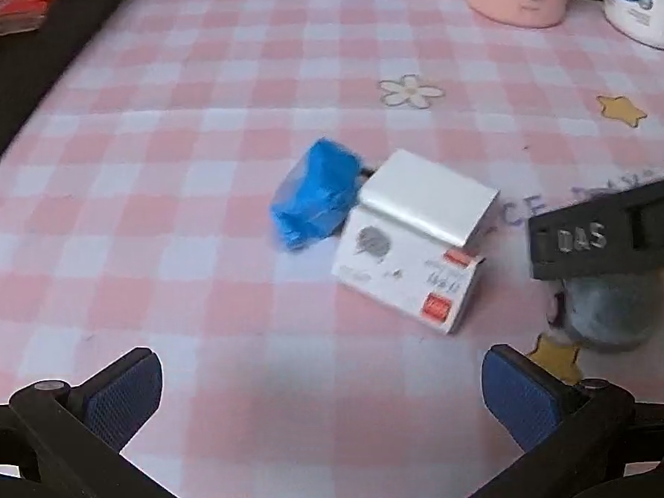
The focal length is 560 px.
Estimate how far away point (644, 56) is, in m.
0.385
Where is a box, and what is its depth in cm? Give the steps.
Location: (411, 272)
Edges: (340, 241), (470, 298)
Size in the image = sqrt((470 - 340)**2 + (298 - 241)**2) = 142 px
Actual size ~ 5.8 cm
Depth = focal length * actual size / size in the image = 560 * 5.8 / 142 = 22.9 cm
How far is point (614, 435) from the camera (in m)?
0.079
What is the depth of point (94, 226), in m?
0.266
